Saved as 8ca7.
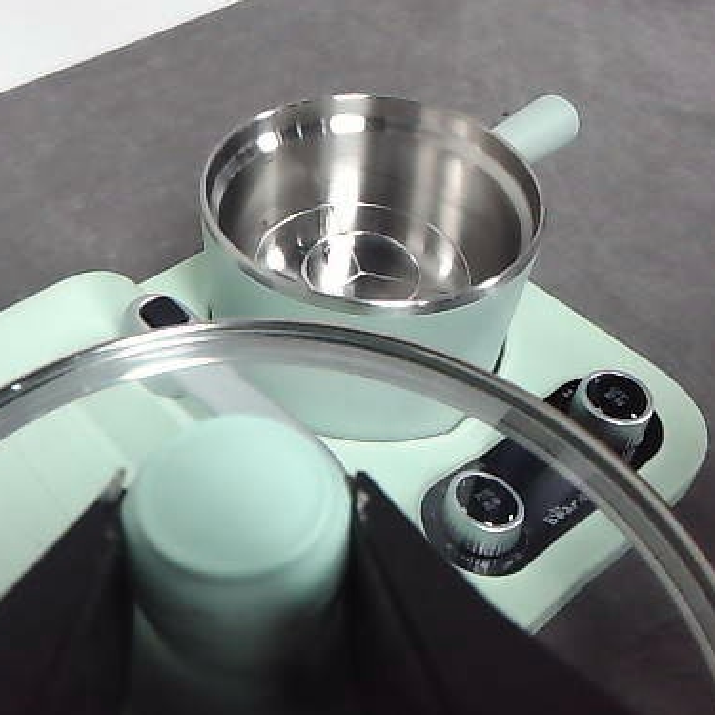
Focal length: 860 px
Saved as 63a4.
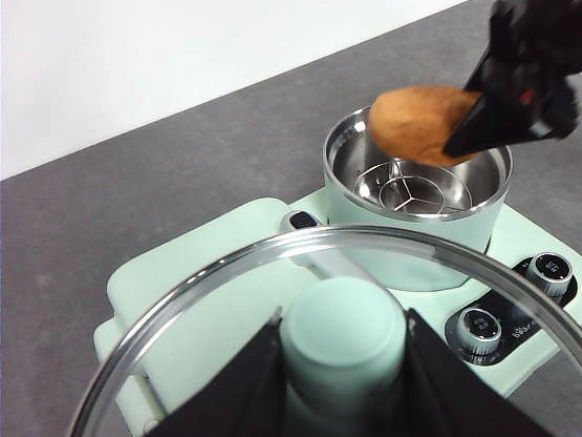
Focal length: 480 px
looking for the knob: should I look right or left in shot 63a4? right
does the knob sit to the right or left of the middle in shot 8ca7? right
